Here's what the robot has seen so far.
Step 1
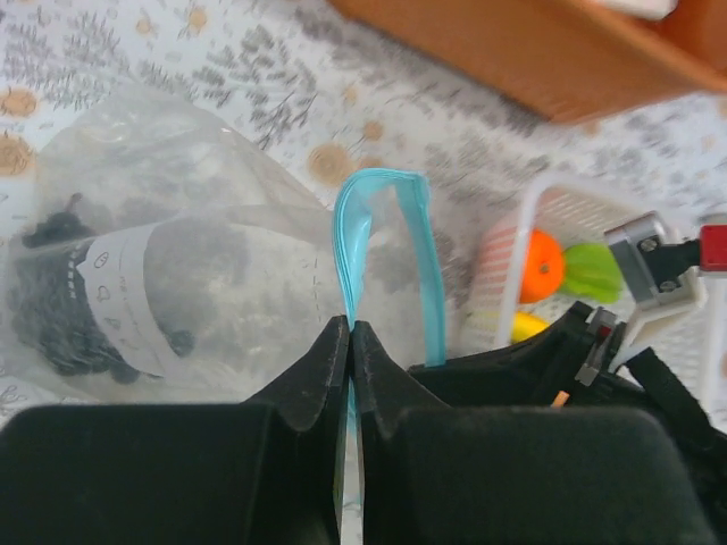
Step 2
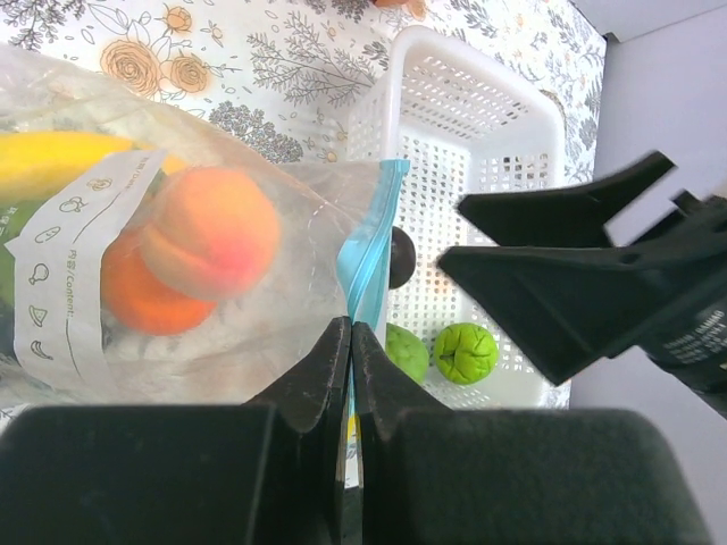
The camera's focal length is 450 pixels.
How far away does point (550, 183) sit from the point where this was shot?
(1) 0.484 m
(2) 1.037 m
1
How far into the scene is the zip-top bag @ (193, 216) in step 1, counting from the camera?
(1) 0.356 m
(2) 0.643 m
1
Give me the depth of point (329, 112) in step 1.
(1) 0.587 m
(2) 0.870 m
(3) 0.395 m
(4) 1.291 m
3
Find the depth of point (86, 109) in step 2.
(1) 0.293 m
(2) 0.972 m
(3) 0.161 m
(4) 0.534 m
1
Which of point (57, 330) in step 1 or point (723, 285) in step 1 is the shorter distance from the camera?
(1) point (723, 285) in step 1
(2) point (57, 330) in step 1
2
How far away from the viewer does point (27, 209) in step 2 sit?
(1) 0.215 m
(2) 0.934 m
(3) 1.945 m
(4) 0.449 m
1
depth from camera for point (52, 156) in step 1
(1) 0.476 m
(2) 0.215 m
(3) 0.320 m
3
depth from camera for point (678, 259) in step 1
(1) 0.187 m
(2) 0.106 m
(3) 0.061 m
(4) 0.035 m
1
